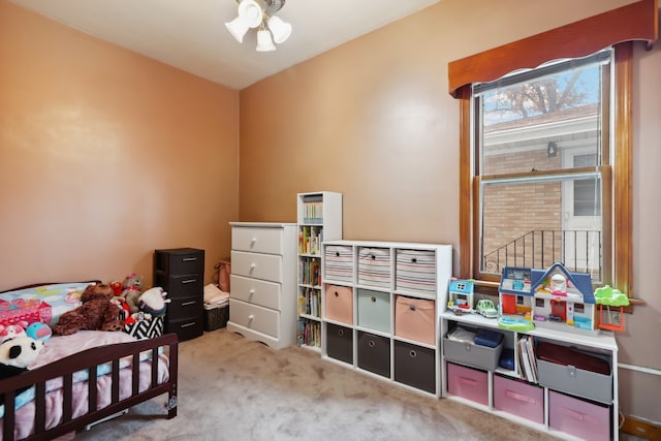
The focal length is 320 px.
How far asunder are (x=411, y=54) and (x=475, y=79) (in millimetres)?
647

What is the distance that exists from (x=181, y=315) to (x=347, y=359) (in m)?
1.68

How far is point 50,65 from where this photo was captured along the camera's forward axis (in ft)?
8.82

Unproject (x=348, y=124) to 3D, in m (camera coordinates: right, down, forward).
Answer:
(0.17, -0.91, 2.98)

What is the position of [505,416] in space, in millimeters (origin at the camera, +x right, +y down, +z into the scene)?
(1049, 1175, 1890)

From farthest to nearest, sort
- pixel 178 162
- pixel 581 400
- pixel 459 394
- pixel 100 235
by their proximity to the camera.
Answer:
pixel 178 162, pixel 100 235, pixel 459 394, pixel 581 400

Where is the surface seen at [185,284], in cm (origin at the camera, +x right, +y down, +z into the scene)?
(-144, 64, 313)

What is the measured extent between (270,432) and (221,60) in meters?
3.39

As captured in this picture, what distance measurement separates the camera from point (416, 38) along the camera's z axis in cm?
255

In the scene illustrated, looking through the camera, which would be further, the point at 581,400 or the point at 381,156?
the point at 381,156

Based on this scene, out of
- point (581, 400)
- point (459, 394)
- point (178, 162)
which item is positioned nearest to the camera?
point (581, 400)

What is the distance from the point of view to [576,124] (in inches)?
79.2

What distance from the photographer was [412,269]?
223 cm

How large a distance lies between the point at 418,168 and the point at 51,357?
2.71m

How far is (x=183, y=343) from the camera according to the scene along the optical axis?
9.91 ft

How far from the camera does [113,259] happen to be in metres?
3.07

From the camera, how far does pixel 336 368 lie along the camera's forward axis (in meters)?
2.54

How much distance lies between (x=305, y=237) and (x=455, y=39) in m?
2.01

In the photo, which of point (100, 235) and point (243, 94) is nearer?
point (100, 235)

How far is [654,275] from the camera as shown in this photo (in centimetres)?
172

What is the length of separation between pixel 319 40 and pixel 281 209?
5.73 ft

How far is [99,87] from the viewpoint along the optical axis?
2.96 meters

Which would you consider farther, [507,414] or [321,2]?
[321,2]
